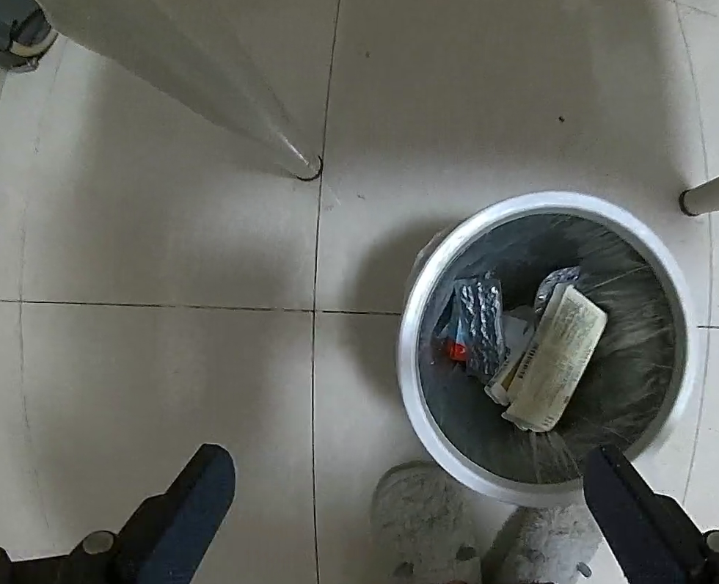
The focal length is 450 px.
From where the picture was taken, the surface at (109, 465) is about 63.0 centimetres away.
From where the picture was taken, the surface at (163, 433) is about 61.5 centimetres away.
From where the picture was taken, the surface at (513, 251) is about 43.8 centimetres away.
